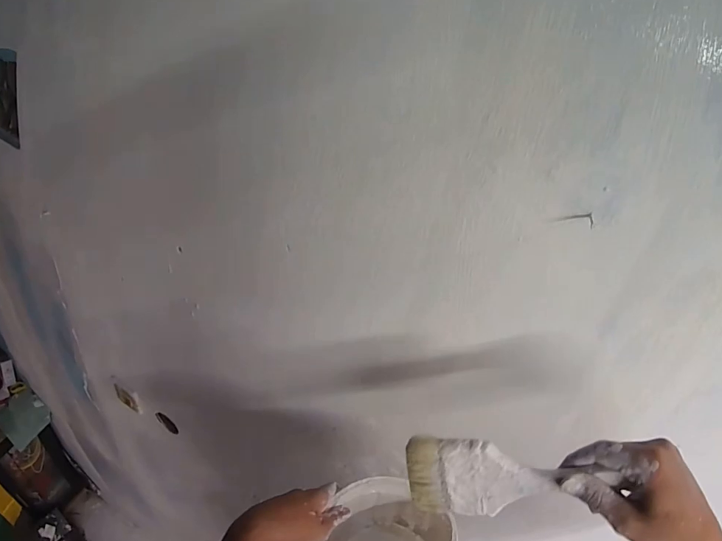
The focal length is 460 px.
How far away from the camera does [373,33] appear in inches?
14.12

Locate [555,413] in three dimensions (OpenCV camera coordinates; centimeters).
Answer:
(21.9, 17.0, 47.2)

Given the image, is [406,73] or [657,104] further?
[406,73]

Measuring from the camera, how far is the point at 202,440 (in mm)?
868

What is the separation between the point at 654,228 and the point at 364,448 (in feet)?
1.64

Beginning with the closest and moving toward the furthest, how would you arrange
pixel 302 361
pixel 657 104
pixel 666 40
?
pixel 666 40 → pixel 657 104 → pixel 302 361

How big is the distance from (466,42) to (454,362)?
336mm

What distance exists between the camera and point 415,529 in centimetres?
51.9

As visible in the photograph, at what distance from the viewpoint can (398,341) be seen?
1.679 feet

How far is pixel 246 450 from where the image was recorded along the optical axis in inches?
31.58

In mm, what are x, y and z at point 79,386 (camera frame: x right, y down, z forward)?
(-827, 347, 1107)

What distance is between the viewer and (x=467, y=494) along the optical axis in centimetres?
31.8

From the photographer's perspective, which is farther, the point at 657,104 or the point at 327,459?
the point at 327,459

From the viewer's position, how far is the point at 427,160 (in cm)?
39.5

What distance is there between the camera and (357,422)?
2.019 feet

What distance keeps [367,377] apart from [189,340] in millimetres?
315

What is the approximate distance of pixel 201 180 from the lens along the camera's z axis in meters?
0.52

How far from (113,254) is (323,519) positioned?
54.4 cm

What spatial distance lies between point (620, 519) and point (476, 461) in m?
0.12

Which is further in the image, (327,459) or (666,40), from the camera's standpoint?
(327,459)

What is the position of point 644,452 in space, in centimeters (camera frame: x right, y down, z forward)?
(18.8, 13.0, 24.8)

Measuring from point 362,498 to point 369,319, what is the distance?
0.21 metres

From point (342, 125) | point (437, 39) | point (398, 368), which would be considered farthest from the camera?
point (398, 368)
